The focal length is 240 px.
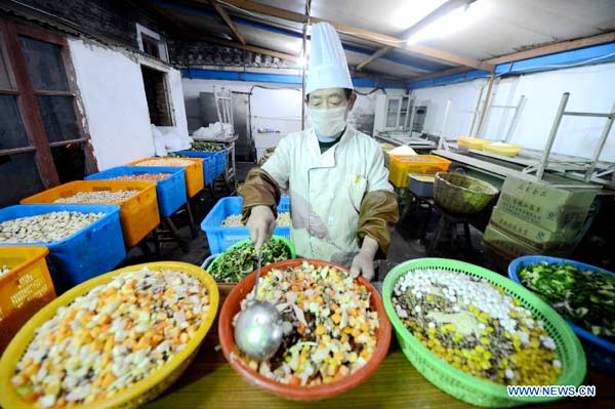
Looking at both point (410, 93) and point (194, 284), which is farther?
point (410, 93)

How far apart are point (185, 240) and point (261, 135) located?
20.5 feet

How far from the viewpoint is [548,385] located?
73 centimetres

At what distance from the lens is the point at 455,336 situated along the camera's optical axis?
3.01 feet

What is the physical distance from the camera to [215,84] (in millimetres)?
10805

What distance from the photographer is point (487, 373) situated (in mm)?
809

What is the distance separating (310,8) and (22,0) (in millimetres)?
4287

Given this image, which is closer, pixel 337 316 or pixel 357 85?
pixel 337 316

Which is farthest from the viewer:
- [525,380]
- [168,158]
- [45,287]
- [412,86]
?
[412,86]

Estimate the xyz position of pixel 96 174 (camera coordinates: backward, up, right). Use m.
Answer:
(-3.49, 0.44, -3.12)

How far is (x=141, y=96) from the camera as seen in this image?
4.74 meters

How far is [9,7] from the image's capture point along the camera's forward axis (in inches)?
95.6

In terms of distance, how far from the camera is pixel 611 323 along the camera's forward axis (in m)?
1.02

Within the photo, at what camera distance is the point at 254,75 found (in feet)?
35.2

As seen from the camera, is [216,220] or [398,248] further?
[398,248]

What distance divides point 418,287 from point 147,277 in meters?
1.30

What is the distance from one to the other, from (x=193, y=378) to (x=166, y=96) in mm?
7041

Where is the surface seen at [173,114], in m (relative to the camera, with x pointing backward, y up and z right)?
(-6.32, 2.42, -3.59)

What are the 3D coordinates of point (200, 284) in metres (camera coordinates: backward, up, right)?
(-1.12, -0.38, -0.51)

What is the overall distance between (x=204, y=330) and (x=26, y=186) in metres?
3.56

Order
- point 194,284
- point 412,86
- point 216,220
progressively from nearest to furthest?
point 194,284
point 216,220
point 412,86

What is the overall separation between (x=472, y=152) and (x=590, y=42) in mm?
2322

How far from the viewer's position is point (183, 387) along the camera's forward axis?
83cm
